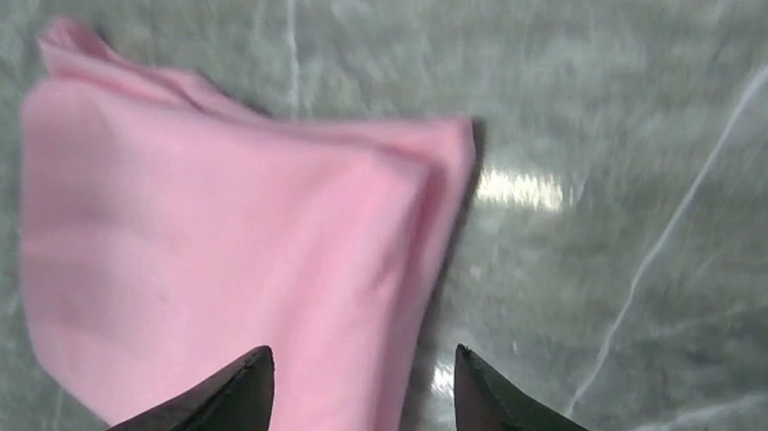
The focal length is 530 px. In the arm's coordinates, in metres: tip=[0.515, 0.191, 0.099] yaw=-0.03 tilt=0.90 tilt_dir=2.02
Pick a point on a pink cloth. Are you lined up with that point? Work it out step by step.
Pink cloth: pixel (199, 230)
Spot straight below the gripper: (465, 323)
Gap right in the image: about -0.123 m
Gap up in the image: about 0.038 m
Image right, in the arm's axes = (cos(yaw), sin(yaw)) = (cos(-0.03), sin(-0.03)) = (1.000, -0.030)
Image up, in the arm's axes = (-sin(yaw), cos(yaw)) = (0.030, 1.000)
Move = gap right * image right + gap up * image up = -0.123 * (1.000, -0.030) + 0.038 * (0.030, 1.000) = (-0.122, 0.042) m
Goal = tip + move = (0.515, 0.191) + (-0.122, 0.042) = (0.393, 0.233) m
Length of the move = sqrt((-0.122)^2 + 0.042^2) = 0.129 m
Lined up (within 0.02 m)? 0.129 >= 0.02, so no
